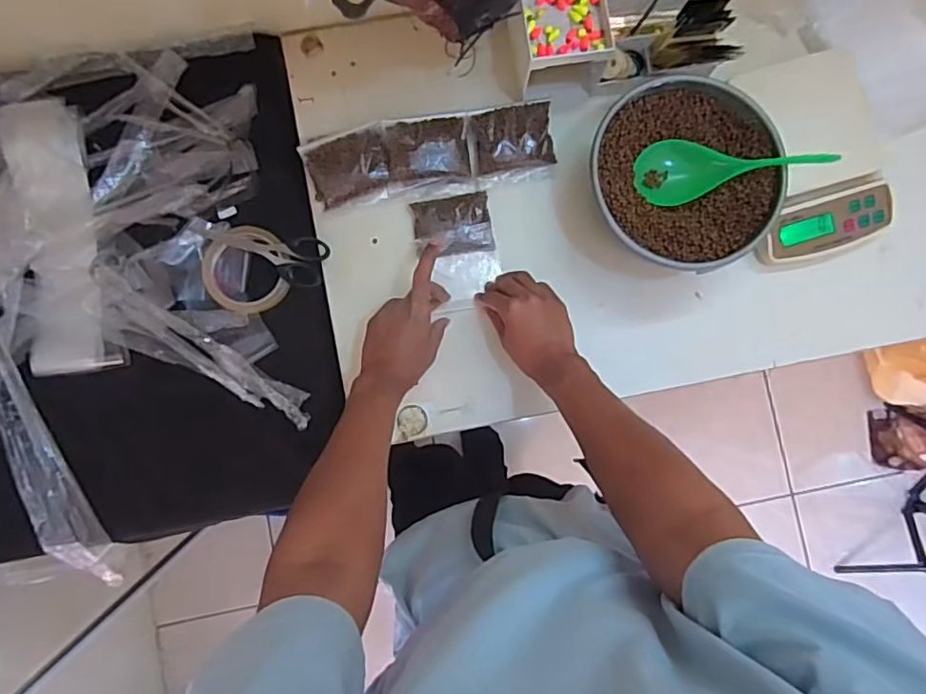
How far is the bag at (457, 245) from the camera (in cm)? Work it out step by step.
Endpoints: (447, 197), (469, 308)
True size ≈ 12.9 cm
Apparent size = √((469 − 447)² + (308 − 197)²) = 113 px
Focal length ≈ 590 px
Distance from the camera = focal length × true size / apparent size = 590 × 12.9 / 113 = 67.4 cm
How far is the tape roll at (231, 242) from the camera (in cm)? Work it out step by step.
Endpoints: (245, 225), (245, 315)
True size ≈ 10.0 cm
Apparent size = 315 − 225 = 90 px
Distance from the camera = focal length × true size / apparent size = 590 × 10.0 / 90 = 65.6 cm
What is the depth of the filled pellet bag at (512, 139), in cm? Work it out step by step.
Endpoints: (471, 156), (552, 139)
True size ≈ 9.5 cm
Apparent size = √((552 − 471)² + (156 − 139)²) = 83 px
Distance from the camera = focal length × true size / apparent size = 590 × 9.5 / 83 = 67.5 cm
